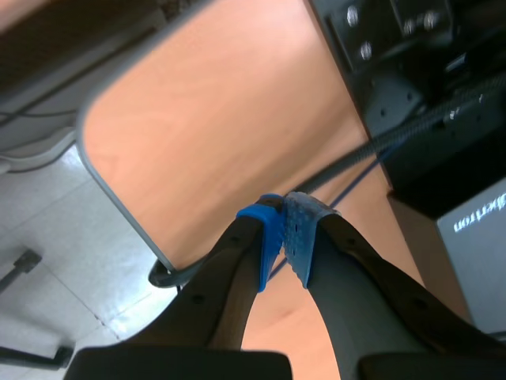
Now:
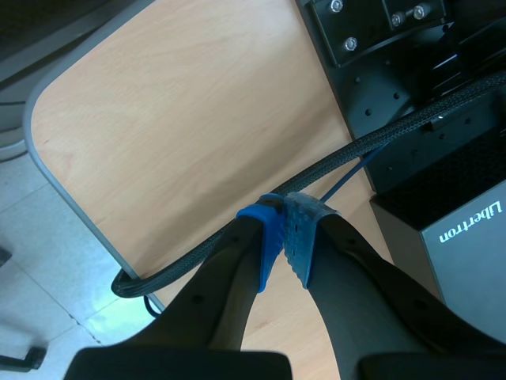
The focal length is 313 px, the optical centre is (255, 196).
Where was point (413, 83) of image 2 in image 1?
[424, 84]
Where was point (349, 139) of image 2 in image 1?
[366, 138]
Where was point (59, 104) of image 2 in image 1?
[107, 113]
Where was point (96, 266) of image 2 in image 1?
[120, 268]
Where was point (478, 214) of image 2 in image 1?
[490, 204]
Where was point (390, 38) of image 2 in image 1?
[402, 44]
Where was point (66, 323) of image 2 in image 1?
[92, 323]
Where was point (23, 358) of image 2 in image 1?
[52, 357]
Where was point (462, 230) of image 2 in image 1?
[475, 220]
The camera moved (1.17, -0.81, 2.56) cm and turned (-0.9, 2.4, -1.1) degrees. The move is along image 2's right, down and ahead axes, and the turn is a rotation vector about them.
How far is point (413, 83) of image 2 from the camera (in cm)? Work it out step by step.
Same point in image 1: (424, 84)
Lens distortion: small
Corrected for the turn = (424, 84) rotated by (0.9, -2.4, 1.1) degrees = (410, 84)
Disparity in x = 410 - 413 = -3 px, too small to triangulate
Depth by eye: about 27.4 cm
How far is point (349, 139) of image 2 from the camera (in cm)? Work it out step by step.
Same point in image 1: (366, 138)
Lens distortion: small
Corrected for the turn = (366, 138) rotated by (0.9, -2.4, 1.1) degrees = (353, 136)
Disparity in x = 353 - 349 = 4 px, too small to triangulate
Depth by eye: about 28.8 cm
